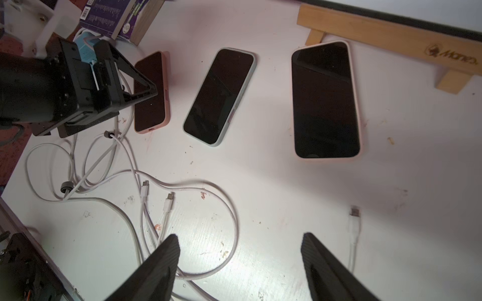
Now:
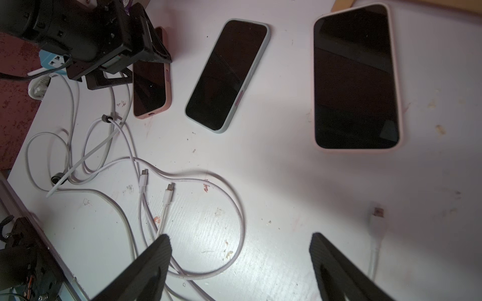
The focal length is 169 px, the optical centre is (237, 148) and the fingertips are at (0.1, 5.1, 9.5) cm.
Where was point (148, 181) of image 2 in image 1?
[149, 191]
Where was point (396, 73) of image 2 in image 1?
[355, 96]
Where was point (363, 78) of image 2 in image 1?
[331, 98]
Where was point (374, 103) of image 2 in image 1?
[340, 119]
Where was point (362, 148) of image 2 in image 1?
[332, 156]
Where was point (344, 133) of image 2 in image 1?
[319, 143]
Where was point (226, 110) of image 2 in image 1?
[220, 126]
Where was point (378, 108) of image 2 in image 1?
[343, 124]
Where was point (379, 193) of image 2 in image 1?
[350, 194]
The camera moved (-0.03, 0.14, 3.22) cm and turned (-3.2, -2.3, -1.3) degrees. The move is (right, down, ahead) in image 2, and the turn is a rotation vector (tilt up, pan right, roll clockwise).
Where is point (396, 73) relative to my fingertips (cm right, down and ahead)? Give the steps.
In image 1: (355, 96)
Lens distortion: small
With the camera's turn undone = (355, 96) rotated by (3.2, 2.3, 1.3) degrees = (369, 87)
Disparity in x = 369 - 396 = -27 px
Pixels from centre = 369 - 237 = 132 px
Depth = (focal length · move right - pixels from centre · move ahead) / disparity = (169 · (-0.03) - 132 · 3.22) / (-27) = (-5.07 - 425.04) / (-27) = -430.11 / (-27) = 15.9 cm
Right of the camera ≈ 14.9 cm
Down from the camera ≈ -6.5 cm
Offset = (right, down, depth) - fingertips = (14.9, -6.5, 15.9) - (0.1, 5.1, 9.5) = (14.8, -11.6, 6.4) cm
Would the fingertips close on that exact spot? no
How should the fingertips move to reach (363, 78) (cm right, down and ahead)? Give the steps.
In image 1: (331, 98)
Lens distortion: small
With the camera's turn undone = (331, 98) rotated by (3.2, 2.3, 1.3) degrees = (343, 89)
Disparity in x = 343 - 363 = -20 px
Pixels from centre = 343 - 237 = 106 px
Depth = (focal length · move right - pixels from centre · move ahead) / disparity = (169 · (-0.03) - 106 · 3.22) / (-20) = (-5.07 - 341.32) / (-20) = -346.39 / (-20) = 17.3 cm
Right of the camera ≈ 12.9 cm
Down from the camera ≈ -6.7 cm
Offset = (right, down, depth) - fingertips = (12.9, -6.7, 17.3) - (0.1, 5.1, 9.5) = (12.8, -11.8, 7.8) cm
Would the fingertips close on that exact spot? no
